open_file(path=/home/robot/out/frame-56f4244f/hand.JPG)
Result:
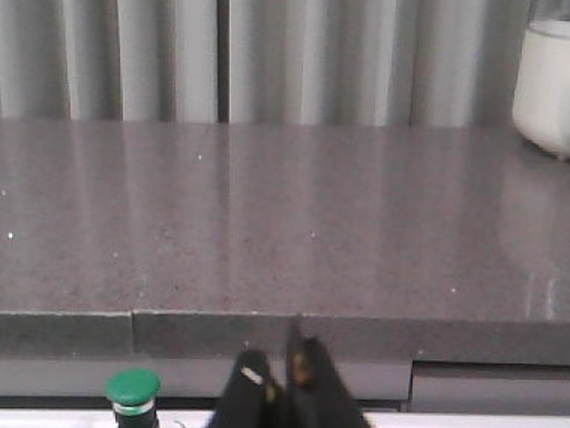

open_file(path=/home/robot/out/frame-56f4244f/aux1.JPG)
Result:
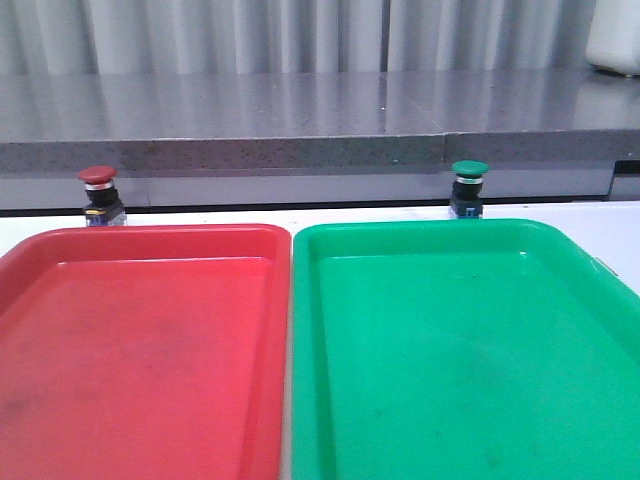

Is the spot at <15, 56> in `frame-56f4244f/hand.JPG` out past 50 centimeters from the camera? Yes
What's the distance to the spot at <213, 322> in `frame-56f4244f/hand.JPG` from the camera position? 58.8 centimeters
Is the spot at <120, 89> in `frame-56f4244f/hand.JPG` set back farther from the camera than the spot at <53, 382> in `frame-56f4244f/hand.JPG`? Yes
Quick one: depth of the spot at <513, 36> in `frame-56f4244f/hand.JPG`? 113.0 centimeters
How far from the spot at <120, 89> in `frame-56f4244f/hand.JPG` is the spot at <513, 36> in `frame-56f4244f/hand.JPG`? 60.4 centimeters
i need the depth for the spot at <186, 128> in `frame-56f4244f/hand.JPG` 111.2 centimeters
